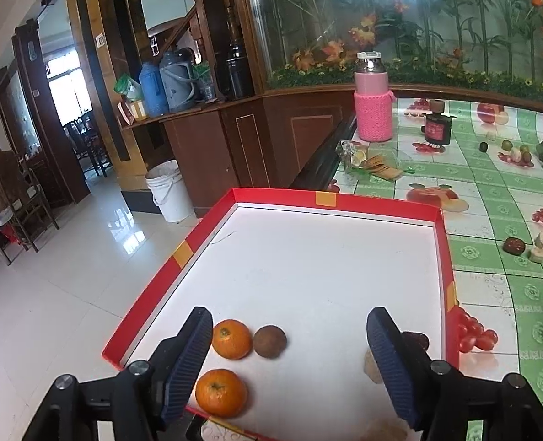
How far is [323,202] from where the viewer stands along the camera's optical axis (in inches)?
13.05

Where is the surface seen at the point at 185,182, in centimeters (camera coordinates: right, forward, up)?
(-56.6, 178.0, 25.3)

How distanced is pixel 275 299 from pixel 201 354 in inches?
6.17

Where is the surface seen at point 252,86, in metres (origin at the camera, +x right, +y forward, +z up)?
(-0.110, 1.408, 0.725)

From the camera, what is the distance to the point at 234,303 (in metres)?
0.247

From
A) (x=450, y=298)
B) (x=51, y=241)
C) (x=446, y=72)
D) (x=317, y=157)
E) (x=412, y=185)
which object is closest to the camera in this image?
(x=450, y=298)

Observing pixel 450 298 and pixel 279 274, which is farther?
pixel 279 274

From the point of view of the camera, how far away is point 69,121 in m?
3.247

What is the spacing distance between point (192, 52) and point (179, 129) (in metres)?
0.551

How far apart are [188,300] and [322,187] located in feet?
0.840

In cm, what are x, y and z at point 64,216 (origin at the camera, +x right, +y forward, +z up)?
(-246.7, 269.2, 8.7)

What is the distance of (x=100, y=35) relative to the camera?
4.478ft

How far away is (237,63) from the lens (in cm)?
130.9

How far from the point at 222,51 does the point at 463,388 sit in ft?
5.601

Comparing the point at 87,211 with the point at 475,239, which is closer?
the point at 475,239

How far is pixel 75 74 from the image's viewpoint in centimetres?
329.8

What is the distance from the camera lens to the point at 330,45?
118.2cm

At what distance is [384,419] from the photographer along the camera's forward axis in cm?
14.2

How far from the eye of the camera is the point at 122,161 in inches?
78.49

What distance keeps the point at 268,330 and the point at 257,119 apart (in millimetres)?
1439

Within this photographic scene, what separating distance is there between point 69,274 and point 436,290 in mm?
2270

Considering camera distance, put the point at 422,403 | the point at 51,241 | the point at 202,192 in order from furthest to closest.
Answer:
the point at 51,241, the point at 202,192, the point at 422,403

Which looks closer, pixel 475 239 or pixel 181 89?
pixel 475 239
